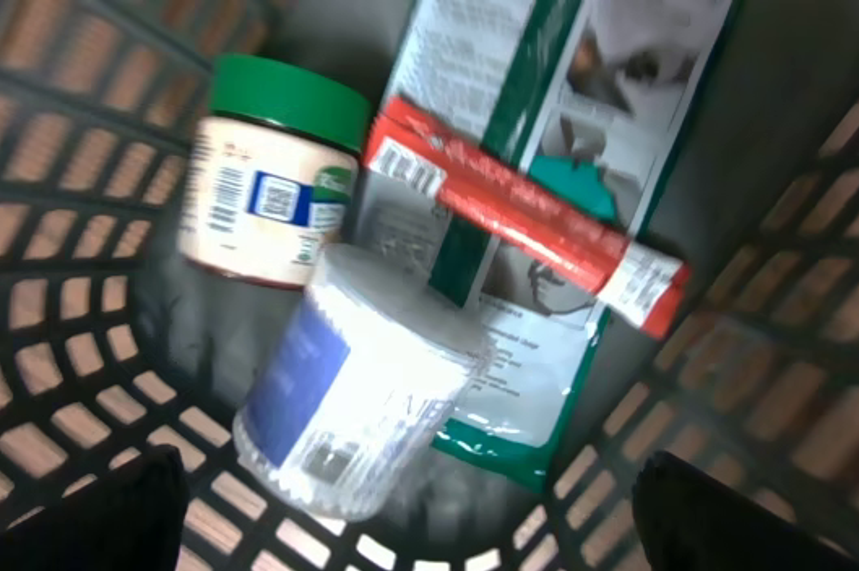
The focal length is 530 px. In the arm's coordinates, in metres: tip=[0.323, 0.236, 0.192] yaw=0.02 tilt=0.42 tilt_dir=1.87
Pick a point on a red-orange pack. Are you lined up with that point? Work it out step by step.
Red-orange pack: pixel (635, 278)
Going straight down, the gripper lands at: (435, 378)
Offset right in the picture ≈ 0.083 m
Offset up in the picture ≈ 0.034 m
Picture right, in the arm's axes = (cos(yaw), sin(yaw)) = (cos(0.02), sin(0.02)) = (1.000, 0.020)
Picture up, in the arm's axes = (-sin(yaw), cos(yaw)) = (-0.020, 1.000)
Move = offset right × picture right + offset up × picture up = 0.083 × (1.000, 0.020) + 0.034 × (-0.020, 1.000) = (0.082, 0.036) m
Target = tip + move = (0.323, 0.236) + (0.082, 0.036) = (0.405, 0.272) m
Length of the move = √(0.082² + 0.036²) = 0.090 m
Lined up (within 0.02 m)? 0.090 ≥ 0.02, so no
